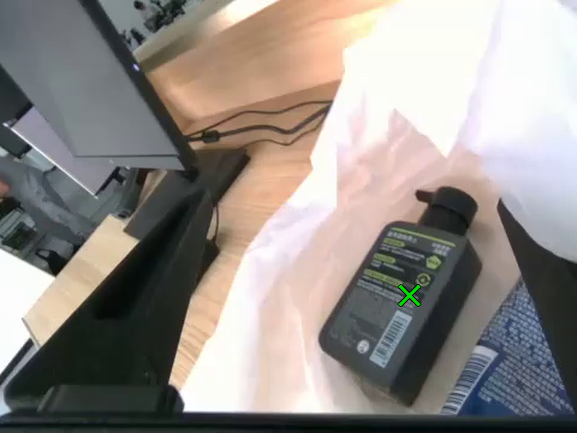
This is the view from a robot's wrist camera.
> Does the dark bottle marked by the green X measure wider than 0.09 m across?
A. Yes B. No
B. No
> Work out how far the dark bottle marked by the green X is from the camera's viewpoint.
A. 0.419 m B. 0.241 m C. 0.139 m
B. 0.241 m
